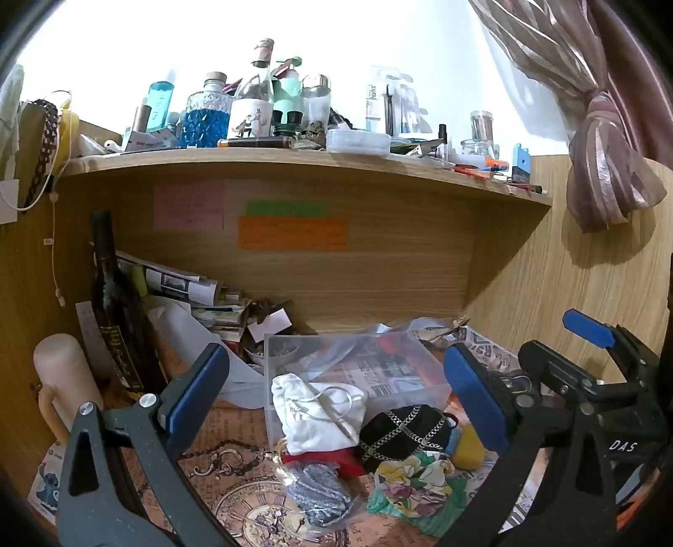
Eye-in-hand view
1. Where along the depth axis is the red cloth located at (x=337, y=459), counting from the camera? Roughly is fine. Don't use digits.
twenty-one centimetres
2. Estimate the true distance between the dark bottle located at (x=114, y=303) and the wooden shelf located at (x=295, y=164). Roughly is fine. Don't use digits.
twenty-six centimetres
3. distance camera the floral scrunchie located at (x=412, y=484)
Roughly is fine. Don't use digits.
eighteen centimetres
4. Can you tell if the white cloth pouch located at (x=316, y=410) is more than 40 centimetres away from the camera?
no
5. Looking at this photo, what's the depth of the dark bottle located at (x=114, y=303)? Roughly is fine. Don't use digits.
twenty-two centimetres
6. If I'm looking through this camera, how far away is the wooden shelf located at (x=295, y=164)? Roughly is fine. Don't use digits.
twenty-five centimetres
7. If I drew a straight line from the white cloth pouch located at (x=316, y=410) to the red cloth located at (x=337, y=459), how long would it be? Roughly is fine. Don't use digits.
six centimetres
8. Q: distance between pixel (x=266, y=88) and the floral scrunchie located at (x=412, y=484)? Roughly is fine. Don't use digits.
forty-six centimetres
